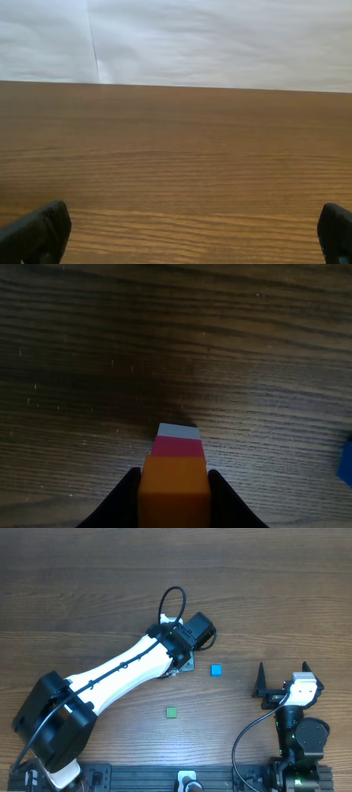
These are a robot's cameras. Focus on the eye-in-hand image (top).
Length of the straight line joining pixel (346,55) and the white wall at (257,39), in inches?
Approximately 8.2 in
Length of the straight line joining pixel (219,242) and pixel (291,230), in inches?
Approximately 3.4 in
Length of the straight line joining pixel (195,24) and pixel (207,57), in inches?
Approximately 3.1 in
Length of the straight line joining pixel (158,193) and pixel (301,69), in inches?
Approximately 18.4 in
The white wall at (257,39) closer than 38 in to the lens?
Yes
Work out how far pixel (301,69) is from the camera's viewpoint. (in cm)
Approximately 59.5 cm
